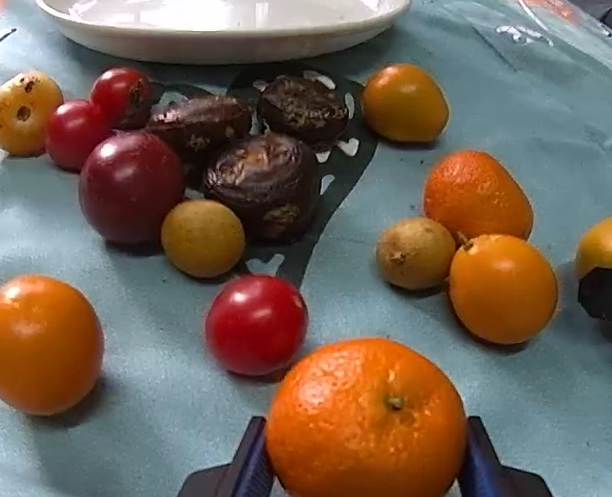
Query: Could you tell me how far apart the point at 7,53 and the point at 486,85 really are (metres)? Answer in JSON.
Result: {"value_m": 0.310}
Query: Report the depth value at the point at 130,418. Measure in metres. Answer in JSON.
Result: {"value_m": 0.133}
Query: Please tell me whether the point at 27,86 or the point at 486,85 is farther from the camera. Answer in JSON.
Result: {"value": "point at 486,85"}
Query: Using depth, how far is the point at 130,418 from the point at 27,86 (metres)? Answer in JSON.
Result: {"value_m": 0.155}
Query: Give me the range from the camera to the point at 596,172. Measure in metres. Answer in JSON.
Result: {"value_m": 0.247}
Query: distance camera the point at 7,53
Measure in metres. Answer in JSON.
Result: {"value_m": 0.268}
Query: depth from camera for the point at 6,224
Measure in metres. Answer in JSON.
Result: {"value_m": 0.177}
